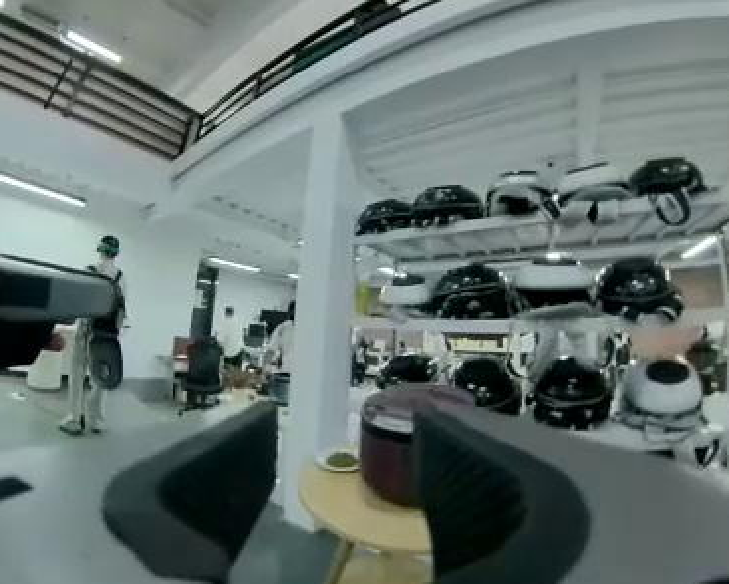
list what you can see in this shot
A round wooden table with a dark red pot-like appliance and a small dish, shelves of black and white rounded appliances, a white pillar, an office chair, a few people and a railing above.
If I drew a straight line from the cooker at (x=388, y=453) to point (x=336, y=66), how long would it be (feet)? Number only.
6.4
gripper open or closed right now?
Open
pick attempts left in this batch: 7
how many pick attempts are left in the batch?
There are 7 pick attempts left in the batch.
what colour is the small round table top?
Light wood / pale tan
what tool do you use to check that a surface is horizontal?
A spirit level
